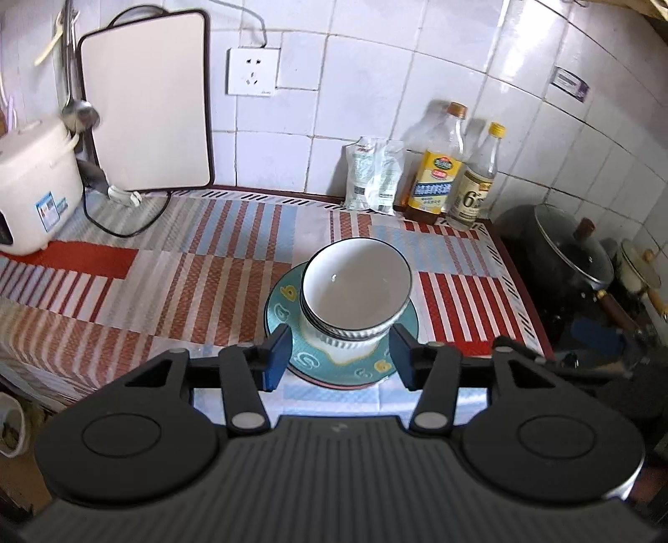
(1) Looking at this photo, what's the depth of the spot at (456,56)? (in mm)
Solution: It's 403mm away.
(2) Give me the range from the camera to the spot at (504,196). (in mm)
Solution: I'd estimate 620mm.
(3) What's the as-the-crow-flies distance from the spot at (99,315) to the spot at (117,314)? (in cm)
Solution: ~3.3cm
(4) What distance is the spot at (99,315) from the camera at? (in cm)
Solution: That's 36.5cm.
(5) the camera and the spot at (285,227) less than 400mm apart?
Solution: no
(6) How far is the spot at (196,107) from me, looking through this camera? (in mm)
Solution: That's 455mm.
